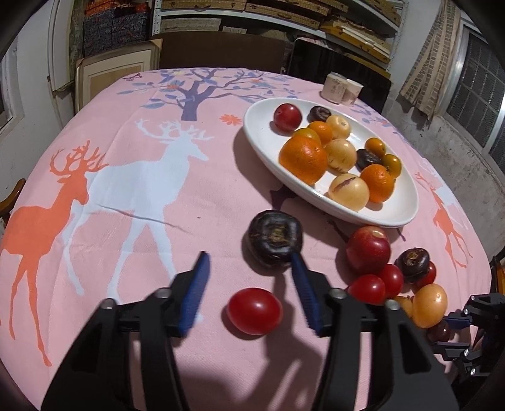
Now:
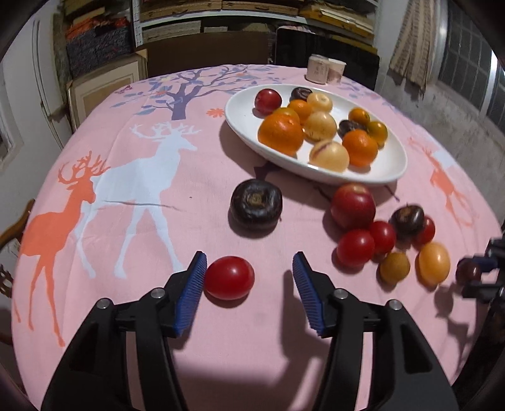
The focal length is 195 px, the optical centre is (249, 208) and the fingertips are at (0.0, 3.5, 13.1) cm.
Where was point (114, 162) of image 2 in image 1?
[114, 160]
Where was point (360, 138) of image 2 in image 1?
[380, 174]
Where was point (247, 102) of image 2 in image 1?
[265, 115]
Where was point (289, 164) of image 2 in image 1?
[308, 195]
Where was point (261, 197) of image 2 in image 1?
[282, 233]
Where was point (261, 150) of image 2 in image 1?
[279, 174]
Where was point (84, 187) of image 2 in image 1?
[77, 182]
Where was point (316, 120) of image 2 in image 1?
[338, 148]
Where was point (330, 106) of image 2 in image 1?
[348, 132]
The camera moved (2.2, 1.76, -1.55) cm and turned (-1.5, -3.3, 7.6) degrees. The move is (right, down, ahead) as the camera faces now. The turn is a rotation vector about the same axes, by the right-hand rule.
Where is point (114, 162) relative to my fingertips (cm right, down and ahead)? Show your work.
Same point in image 1: (114, 160)
Lens distortion: too large to triangulate
Depth ≈ 18.7 cm
Right of the camera ≈ -16.2 cm
Down from the camera ≈ -5.4 cm
From the fingertips = (right, down, depth) - fingertips = (-16.2, -5.4, 18.7) - (0.0, 3.5, 13.1) = (-16.2, -8.9, 5.6) cm
Between the fingers? no
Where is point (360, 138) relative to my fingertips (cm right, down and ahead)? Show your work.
Same point in image 1: (380, 174)
Lens distortion: too large to triangulate
Depth ≈ 18.0 cm
Right of the camera ≈ 12.3 cm
Down from the camera ≈ -7.7 cm
From the fingertips = (right, down, depth) - fingertips = (12.3, -7.7, 18.0) - (0.0, 3.5, 13.1) = (12.3, -11.2, 4.9) cm
Between the fingers? no
